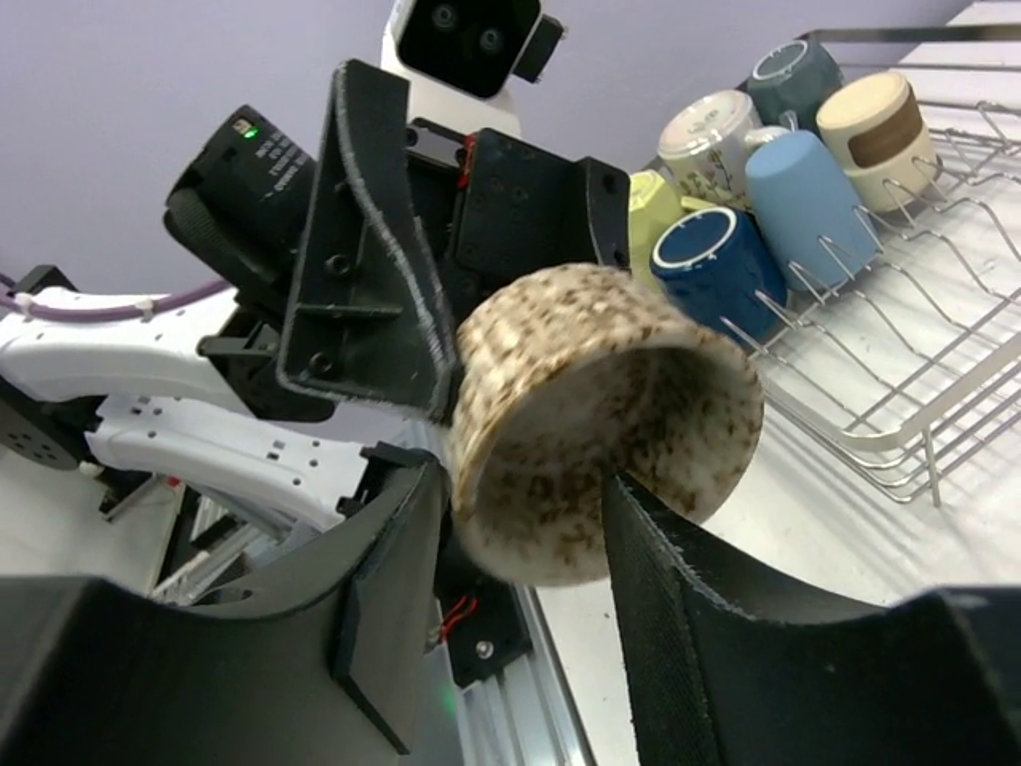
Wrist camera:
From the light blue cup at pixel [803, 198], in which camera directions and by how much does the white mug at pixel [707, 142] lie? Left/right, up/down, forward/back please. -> Left by 0.050 m, up by 0.068 m, forward by 0.069 m.
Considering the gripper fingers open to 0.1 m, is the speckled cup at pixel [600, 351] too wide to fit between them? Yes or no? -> No.
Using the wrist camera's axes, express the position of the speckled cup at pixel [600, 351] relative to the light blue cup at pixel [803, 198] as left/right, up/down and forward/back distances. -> Left by 0.190 m, down by 0.134 m, back by 0.343 m.
